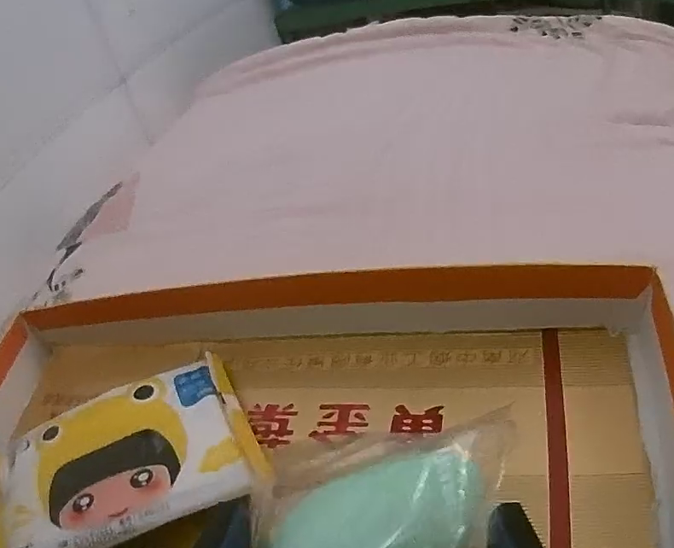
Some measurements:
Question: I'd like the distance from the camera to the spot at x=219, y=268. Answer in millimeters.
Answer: 282 millimeters

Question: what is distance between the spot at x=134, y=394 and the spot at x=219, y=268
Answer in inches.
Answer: 4.0 inches

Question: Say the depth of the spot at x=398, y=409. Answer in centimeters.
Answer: 17.8 centimeters

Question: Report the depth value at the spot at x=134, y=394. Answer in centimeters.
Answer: 19.4 centimeters

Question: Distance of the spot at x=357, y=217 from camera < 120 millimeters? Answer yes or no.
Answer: No

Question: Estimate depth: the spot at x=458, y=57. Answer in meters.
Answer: 0.440 meters

